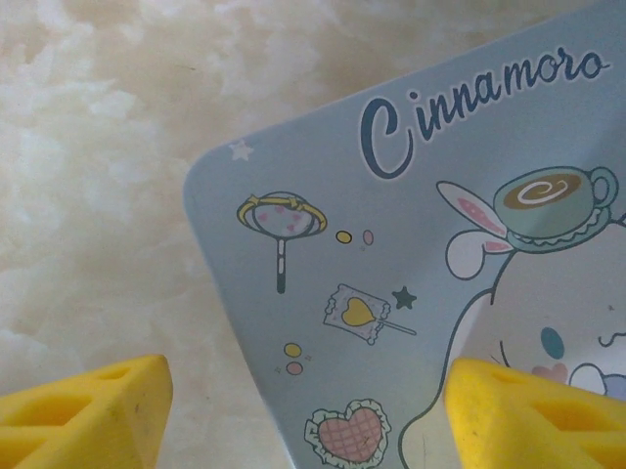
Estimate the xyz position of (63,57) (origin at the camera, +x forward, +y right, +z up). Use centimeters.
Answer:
(18.4, -11.9, 8.6)

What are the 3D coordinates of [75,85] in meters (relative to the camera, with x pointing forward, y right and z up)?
(0.181, -0.111, 0.071)

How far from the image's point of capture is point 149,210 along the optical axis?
0.170 meters

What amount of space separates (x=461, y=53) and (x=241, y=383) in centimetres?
19.3

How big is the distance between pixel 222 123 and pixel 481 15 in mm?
151

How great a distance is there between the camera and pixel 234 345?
0.528ft

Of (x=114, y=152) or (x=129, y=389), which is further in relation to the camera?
(x=114, y=152)

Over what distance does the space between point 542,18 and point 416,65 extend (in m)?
0.080

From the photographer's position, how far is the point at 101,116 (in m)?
0.179

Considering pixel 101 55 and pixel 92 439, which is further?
pixel 101 55

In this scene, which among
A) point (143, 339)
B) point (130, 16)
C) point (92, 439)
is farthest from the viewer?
point (130, 16)

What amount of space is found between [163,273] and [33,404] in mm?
96

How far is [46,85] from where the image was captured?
0.592ft

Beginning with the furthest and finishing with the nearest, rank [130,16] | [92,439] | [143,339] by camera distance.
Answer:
[130,16] > [143,339] > [92,439]

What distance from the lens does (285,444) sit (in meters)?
0.152

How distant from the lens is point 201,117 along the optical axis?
0.595ft

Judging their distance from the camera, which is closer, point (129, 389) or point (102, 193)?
point (129, 389)

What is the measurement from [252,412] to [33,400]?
99 mm

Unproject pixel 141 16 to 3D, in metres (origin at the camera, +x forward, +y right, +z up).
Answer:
(0.191, -0.085, 0.110)

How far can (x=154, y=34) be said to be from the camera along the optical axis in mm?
190

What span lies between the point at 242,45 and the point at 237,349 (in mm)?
146

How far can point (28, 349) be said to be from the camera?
155 millimetres

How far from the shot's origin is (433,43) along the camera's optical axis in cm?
19.9
